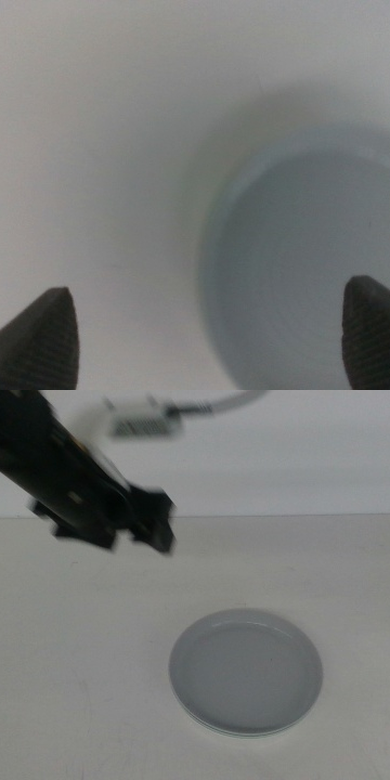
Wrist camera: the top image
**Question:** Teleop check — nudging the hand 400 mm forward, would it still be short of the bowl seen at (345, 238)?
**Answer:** no

